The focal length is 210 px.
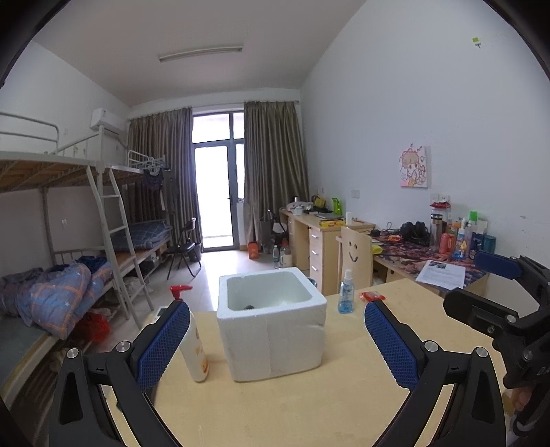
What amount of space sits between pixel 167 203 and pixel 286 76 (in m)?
2.999

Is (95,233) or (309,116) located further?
(309,116)

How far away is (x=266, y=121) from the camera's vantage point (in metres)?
3.403

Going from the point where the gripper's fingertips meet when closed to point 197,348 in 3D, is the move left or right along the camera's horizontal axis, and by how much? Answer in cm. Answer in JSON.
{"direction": "left", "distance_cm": 14.1}

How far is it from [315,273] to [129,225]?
3.131 metres

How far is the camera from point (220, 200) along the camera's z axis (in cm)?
374.9

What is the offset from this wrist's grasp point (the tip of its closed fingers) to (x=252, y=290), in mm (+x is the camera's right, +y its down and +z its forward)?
(-52, 79, 327)

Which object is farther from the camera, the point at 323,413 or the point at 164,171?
the point at 164,171

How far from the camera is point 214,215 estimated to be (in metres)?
3.780

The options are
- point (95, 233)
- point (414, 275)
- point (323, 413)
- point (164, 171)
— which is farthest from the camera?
point (164, 171)

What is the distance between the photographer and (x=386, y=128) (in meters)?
1.464

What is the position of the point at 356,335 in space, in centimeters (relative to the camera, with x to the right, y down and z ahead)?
(19.5, 23.4, 45.1)

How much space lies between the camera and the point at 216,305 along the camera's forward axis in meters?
2.009

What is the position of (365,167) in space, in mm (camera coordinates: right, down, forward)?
(891, -718, 1914)

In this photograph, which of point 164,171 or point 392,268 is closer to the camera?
point 392,268

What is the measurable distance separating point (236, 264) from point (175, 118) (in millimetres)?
2860

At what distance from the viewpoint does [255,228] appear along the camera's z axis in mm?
3696

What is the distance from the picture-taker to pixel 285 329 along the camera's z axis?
0.320 m

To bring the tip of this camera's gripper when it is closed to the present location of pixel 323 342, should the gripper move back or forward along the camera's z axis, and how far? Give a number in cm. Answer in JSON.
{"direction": "forward", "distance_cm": 21.8}

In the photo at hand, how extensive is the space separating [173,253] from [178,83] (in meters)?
2.853

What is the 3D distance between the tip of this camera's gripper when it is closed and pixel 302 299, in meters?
0.291

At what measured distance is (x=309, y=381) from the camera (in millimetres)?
332

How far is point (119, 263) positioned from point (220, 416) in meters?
1.970

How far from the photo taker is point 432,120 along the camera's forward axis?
3.118 ft

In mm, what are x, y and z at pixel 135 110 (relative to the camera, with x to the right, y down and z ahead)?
(-2740, -2518, 2864)

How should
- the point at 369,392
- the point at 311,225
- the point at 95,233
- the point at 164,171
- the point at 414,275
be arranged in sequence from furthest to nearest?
the point at 164,171 → the point at 95,233 → the point at 311,225 → the point at 414,275 → the point at 369,392

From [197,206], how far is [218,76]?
2348 millimetres
